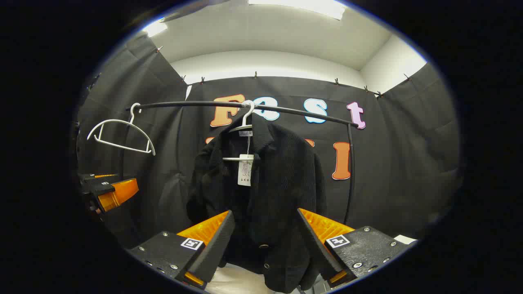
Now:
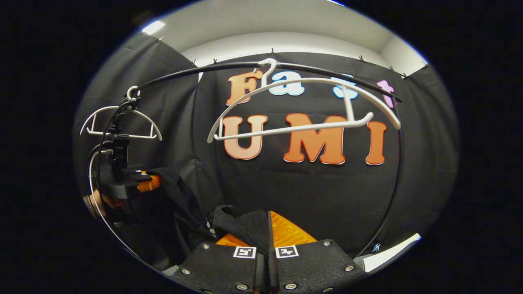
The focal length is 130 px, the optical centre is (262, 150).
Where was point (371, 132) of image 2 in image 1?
[337, 152]
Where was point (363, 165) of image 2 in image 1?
[330, 180]
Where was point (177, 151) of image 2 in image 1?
[163, 164]
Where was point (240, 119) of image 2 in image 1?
hidden
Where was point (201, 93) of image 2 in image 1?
[187, 111]
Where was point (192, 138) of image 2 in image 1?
[177, 154]
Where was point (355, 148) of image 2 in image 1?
[323, 165]
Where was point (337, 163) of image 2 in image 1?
hidden
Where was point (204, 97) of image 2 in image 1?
[190, 116]
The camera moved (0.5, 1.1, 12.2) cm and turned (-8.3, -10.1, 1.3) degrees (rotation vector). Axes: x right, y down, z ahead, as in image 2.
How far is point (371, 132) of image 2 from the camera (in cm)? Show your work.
Same point in image 1: (337, 152)
Lens distortion: too large to triangulate
Depth by eye ≈ 58.9 cm
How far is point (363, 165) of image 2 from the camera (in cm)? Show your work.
Same point in image 1: (330, 180)
Lens distortion: too large to triangulate
Depth by eye ≈ 61.3 cm
